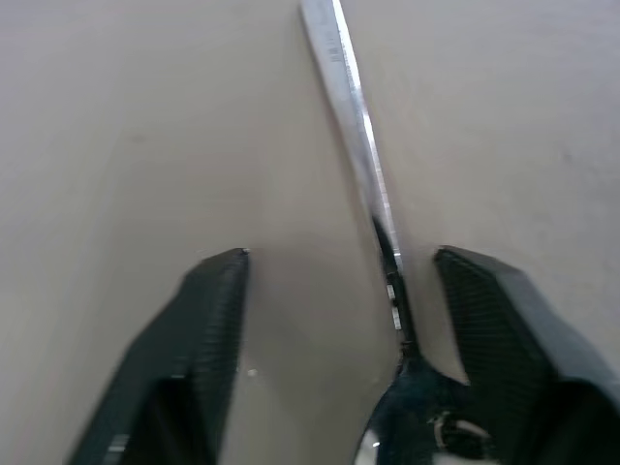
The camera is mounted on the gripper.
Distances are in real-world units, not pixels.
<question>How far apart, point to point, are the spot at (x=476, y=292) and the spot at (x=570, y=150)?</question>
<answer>5.5 centimetres</answer>
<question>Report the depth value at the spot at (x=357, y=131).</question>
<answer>10.6 centimetres</answer>
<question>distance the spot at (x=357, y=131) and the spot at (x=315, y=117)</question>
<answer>1.3 centimetres</answer>
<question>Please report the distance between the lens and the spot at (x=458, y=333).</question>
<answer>9.2 centimetres</answer>
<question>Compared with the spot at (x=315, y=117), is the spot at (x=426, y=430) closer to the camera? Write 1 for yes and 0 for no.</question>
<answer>1</answer>
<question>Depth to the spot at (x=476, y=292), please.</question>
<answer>8.4 centimetres</answer>
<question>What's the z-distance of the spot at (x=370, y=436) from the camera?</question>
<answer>8.9 centimetres</answer>
